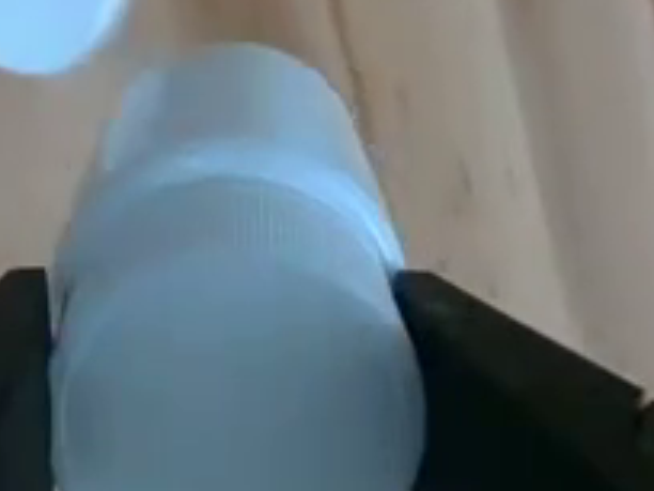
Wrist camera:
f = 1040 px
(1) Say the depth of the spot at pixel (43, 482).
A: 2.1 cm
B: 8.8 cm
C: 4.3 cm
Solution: B
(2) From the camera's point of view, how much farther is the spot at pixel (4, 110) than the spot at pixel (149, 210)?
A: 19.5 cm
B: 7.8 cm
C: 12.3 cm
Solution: A
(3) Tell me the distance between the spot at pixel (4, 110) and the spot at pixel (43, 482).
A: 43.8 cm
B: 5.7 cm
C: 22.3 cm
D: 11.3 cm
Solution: C
